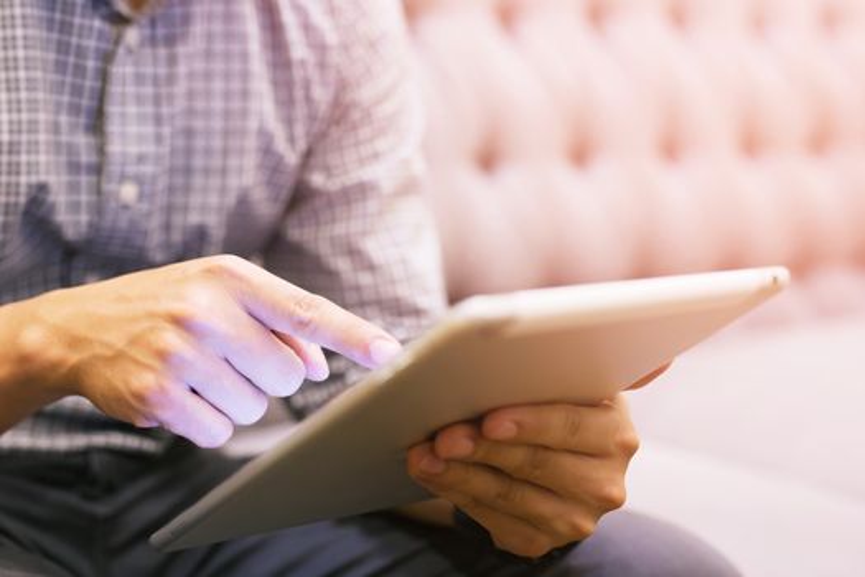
what depth is the white tablet seen at <467, 386> at 59.7 cm
